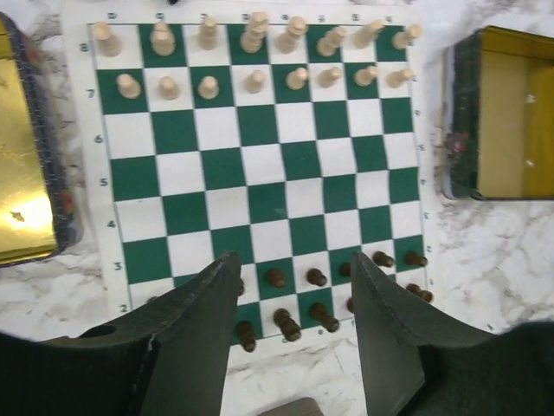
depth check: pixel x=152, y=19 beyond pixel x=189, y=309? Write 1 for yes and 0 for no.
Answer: 1
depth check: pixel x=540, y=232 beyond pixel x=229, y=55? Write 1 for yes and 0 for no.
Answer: 1
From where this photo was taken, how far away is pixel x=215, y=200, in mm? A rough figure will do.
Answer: approx. 348 mm
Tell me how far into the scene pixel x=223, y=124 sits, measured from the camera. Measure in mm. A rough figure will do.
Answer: approx. 347 mm
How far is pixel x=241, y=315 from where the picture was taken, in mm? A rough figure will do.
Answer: approx. 357 mm
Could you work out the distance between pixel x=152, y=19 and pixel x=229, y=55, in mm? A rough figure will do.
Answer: approx. 69 mm
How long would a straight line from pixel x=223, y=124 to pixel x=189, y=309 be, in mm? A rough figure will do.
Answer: approx. 277 mm
